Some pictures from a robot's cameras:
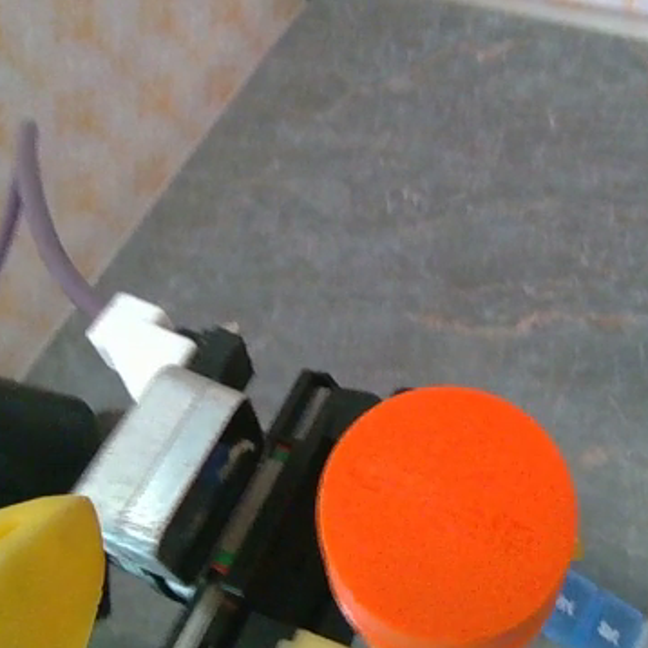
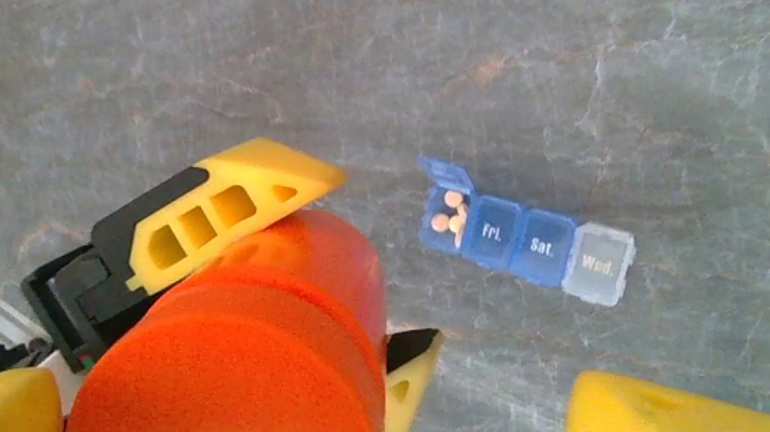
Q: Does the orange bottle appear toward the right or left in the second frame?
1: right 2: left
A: 2
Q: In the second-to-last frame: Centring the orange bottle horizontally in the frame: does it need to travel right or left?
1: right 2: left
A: 2
